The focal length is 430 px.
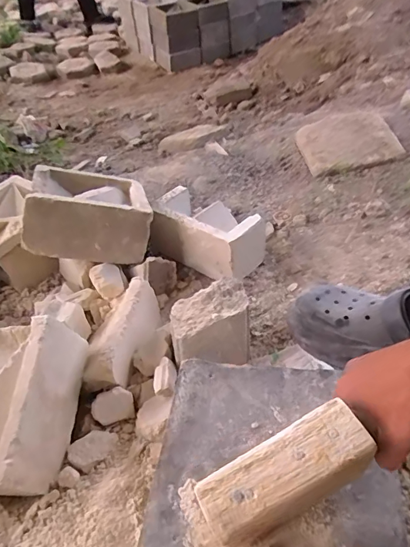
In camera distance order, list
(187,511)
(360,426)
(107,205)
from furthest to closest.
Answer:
(107,205)
(187,511)
(360,426)

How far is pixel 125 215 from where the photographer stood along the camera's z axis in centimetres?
68.9

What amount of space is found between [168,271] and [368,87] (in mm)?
1010

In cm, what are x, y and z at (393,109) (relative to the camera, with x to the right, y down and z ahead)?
(49.0, -42.6, 111.6)

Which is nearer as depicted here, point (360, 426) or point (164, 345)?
point (360, 426)

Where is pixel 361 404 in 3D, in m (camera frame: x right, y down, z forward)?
(0.136, 0.114, 0.376)

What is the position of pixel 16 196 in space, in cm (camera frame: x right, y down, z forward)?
(-37.7, -15.4, 85.7)

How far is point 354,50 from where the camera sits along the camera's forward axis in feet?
5.064

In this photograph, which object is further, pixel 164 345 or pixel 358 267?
pixel 358 267

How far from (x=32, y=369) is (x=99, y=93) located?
6.483 feet

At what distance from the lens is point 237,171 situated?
1.054m

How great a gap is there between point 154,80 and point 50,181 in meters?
1.780

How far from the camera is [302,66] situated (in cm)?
172.3

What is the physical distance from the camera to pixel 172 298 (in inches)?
29.45

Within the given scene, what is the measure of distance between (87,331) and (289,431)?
1.375ft

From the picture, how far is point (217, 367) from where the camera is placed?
1.764 feet

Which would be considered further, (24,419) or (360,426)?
(24,419)

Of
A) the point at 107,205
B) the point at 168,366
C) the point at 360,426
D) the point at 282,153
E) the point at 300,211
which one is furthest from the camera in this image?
the point at 282,153

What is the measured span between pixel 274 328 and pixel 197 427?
237mm

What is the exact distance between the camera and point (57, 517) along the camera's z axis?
0.463 meters

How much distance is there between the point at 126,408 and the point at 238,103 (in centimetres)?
156.8

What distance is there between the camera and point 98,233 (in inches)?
27.36

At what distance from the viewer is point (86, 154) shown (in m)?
1.704
